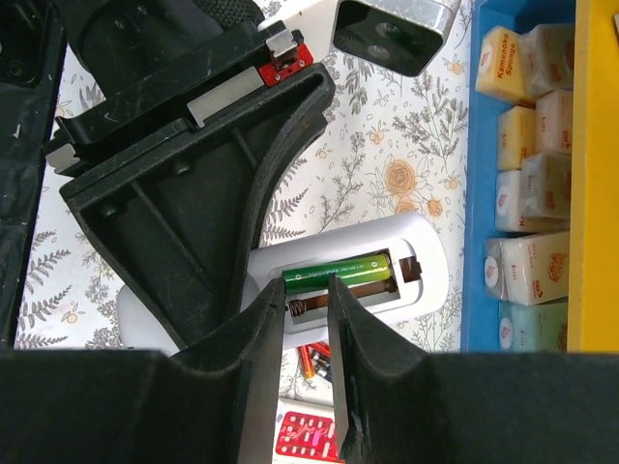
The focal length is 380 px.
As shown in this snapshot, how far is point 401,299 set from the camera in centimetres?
15.4

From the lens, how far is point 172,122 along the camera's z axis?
0.409ft

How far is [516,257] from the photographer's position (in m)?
0.395

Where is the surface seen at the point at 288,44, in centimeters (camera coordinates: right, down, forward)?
(-0.7, -6.3, 12.4)

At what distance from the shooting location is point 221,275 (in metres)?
0.143

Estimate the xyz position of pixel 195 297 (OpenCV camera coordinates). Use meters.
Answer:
(-0.043, 0.023, 0.143)

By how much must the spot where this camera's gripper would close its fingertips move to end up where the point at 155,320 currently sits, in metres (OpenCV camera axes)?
(-0.062, 0.015, 0.006)

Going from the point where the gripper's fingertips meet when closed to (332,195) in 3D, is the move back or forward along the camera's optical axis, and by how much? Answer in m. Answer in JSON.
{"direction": "forward", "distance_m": 0.246}

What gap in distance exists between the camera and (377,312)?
0.154m

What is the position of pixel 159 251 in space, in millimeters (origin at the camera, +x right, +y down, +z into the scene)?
(-56, 6, 140)

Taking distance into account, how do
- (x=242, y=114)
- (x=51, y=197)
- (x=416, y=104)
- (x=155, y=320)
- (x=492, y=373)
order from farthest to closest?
(x=416, y=104), (x=51, y=197), (x=155, y=320), (x=242, y=114), (x=492, y=373)

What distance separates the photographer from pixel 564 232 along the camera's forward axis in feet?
1.331

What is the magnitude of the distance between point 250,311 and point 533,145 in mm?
435

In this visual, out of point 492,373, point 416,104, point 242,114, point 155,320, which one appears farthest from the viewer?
point 416,104

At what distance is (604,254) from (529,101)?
0.209 metres

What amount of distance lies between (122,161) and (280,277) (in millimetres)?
70

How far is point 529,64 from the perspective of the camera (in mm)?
415

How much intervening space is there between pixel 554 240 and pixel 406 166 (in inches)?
6.87

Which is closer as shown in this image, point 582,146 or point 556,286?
point 582,146

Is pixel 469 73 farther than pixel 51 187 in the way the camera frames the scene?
Yes

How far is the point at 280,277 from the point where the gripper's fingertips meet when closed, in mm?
11

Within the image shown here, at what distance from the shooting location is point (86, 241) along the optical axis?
1.061ft

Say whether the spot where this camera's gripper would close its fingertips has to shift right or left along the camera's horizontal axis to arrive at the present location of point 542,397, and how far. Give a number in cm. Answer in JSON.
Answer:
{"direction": "right", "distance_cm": 2.1}

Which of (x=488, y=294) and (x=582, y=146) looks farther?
(x=488, y=294)

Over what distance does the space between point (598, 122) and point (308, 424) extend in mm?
374

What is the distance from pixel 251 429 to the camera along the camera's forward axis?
0.228 feet

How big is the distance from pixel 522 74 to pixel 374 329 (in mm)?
450
